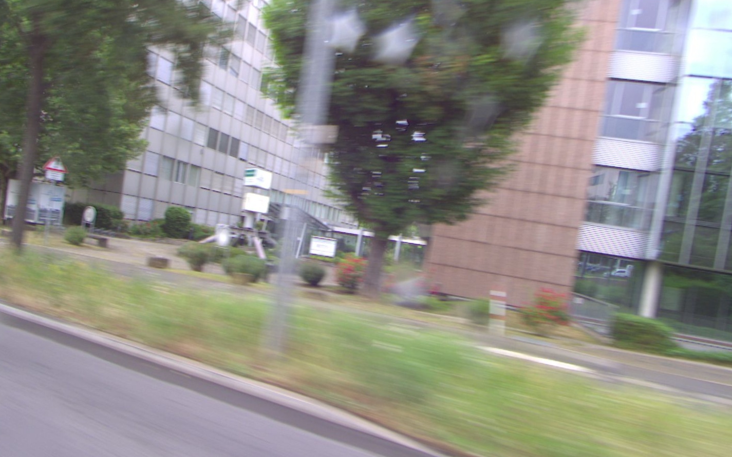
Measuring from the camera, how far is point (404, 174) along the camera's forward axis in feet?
48.1

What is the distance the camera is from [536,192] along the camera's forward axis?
2261 centimetres

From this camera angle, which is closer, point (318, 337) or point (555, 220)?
point (318, 337)

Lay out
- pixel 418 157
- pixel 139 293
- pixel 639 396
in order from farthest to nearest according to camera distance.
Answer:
pixel 418 157 > pixel 139 293 > pixel 639 396

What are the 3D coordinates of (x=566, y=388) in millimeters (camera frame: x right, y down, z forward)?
(2287, 1763, 5922)

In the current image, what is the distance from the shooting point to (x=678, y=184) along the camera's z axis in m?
21.9

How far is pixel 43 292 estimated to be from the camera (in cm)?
808

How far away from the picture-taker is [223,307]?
669 centimetres

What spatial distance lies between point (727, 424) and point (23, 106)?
13.1 metres

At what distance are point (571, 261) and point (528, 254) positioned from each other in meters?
1.80

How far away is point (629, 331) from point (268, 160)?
132ft

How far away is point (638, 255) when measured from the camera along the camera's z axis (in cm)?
2248

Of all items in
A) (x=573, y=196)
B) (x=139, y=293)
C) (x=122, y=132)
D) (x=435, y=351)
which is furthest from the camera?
(x=122, y=132)

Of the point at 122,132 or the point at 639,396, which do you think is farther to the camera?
the point at 122,132

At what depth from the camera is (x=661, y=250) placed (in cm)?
2155

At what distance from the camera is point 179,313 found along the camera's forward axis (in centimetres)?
609

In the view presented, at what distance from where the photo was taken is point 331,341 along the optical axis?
18.6ft

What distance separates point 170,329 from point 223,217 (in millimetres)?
40542

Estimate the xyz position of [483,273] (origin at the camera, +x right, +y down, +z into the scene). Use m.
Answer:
(5.12, 1.90, 22.68)

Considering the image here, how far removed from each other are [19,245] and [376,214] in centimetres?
897

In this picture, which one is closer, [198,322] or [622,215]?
[198,322]

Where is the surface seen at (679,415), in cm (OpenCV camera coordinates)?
(347, 200, 583)

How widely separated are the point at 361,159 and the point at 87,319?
937 centimetres
